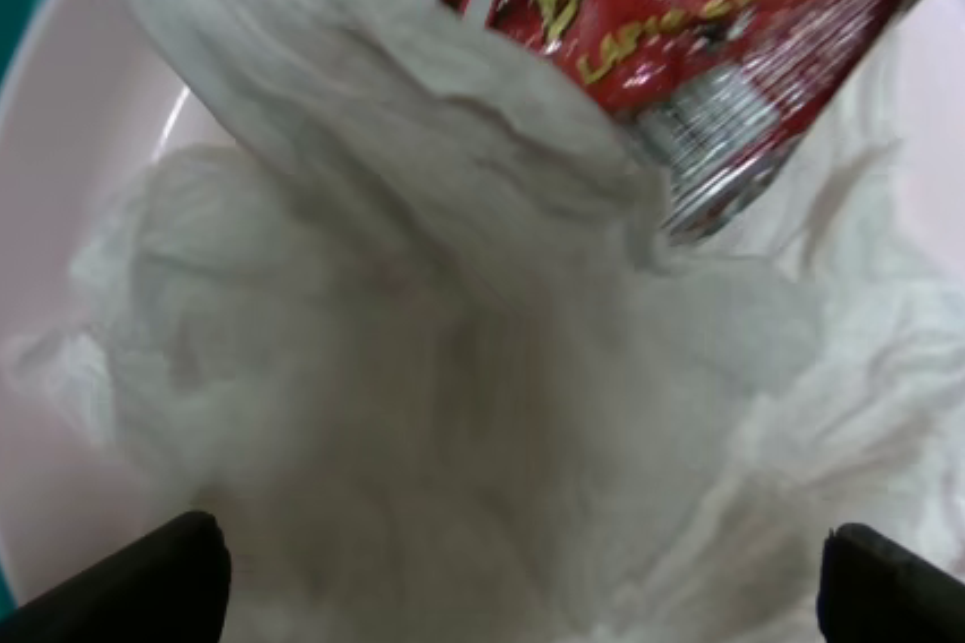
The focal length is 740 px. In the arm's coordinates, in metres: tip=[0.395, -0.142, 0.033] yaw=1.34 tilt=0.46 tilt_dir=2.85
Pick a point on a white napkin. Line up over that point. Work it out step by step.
White napkin: pixel (528, 429)
Going straight down, the gripper lands at: (515, 492)
Error right in the image ≈ 0.003 m
Error up in the image ≈ 0.011 m
Image right, in the arm's axes = (cos(yaw), sin(yaw)) = (cos(1.34), sin(1.34)) = (0.229, 0.973)
Image up, in the arm's axes = (-sin(yaw), cos(yaw)) = (-0.973, 0.229)
Move = error right × image right + error up × image up = 0.003 × (0.229, 0.973) + 0.011 × (-0.973, 0.229) = (-0.010, 0.005) m
Goal = tip + move = (0.395, -0.142) + (-0.010, 0.005) = (0.385, -0.137) m
Length of the move = √((-0.010)² + 0.005²) = 0.011 m
Already lined up (within 0.02 m)? 0.011 < 0.02, so yes
